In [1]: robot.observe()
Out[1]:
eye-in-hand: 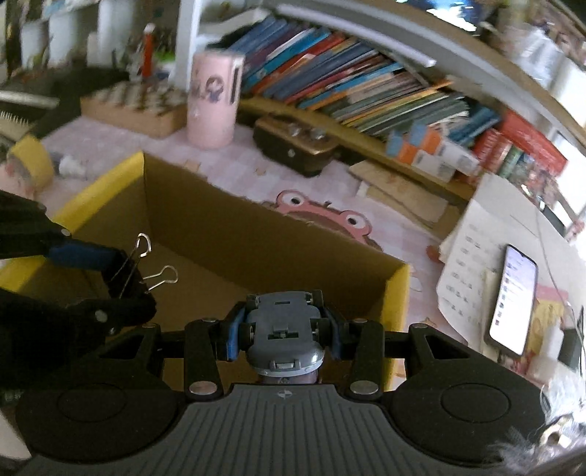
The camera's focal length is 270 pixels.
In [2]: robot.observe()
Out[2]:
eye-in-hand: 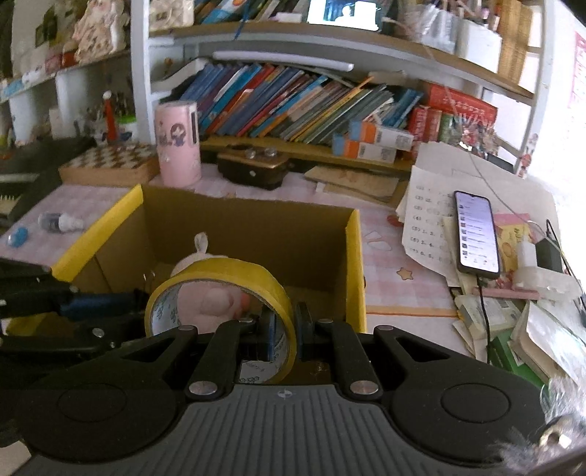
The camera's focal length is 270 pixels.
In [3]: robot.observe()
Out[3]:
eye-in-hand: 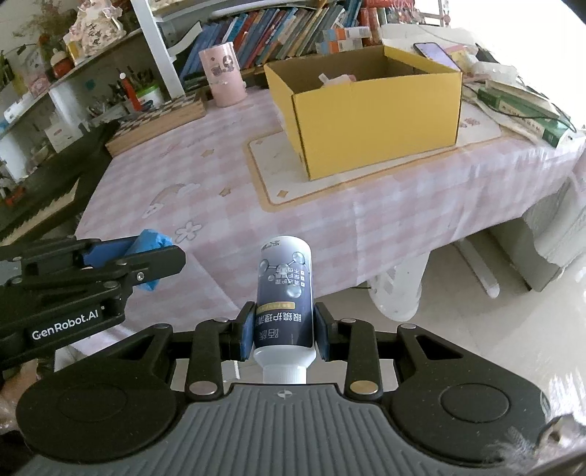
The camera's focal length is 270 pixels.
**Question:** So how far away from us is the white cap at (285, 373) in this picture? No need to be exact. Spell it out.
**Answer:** eleven centimetres

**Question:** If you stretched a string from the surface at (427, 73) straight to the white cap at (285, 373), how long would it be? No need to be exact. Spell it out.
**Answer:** forty-three centimetres

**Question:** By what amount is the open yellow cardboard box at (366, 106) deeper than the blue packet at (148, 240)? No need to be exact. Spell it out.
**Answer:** eleven centimetres

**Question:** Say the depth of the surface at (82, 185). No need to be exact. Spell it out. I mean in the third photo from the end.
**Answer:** thirty-two centimetres

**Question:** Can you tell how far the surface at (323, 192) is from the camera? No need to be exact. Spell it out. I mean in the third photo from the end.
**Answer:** forty-one centimetres

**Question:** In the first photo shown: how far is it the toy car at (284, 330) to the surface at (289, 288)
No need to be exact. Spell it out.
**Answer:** thirteen centimetres

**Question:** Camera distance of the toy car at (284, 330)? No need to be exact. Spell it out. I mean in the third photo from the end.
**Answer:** eleven centimetres

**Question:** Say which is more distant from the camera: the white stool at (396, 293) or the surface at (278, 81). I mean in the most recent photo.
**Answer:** the white stool at (396, 293)

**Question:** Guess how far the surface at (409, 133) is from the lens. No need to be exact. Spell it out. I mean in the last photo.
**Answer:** thirty-one centimetres

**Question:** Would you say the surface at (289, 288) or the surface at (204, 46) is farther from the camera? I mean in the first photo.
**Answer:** the surface at (204, 46)

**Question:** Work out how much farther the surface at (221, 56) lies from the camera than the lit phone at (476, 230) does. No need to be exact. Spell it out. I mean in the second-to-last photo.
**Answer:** fourteen centimetres

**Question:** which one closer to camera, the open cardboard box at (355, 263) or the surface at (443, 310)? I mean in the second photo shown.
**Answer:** the open cardboard box at (355, 263)

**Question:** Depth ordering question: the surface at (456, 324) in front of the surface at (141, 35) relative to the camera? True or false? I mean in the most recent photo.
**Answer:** false

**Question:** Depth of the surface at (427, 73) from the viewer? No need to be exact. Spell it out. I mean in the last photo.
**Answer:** thirty-one centimetres

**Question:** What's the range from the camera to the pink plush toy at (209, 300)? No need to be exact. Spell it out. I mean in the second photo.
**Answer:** twenty-two centimetres

